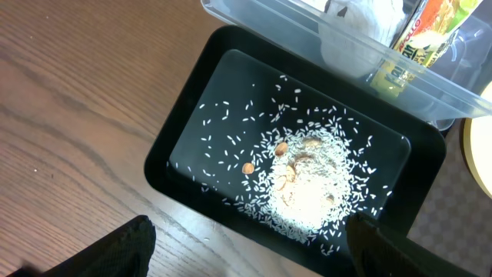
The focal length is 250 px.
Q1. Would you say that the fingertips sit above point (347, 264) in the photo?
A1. yes

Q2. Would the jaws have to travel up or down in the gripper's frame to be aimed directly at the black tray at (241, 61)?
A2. up

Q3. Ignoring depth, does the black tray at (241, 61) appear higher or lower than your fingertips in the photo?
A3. higher

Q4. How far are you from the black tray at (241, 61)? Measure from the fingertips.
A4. approx. 232 millimeters

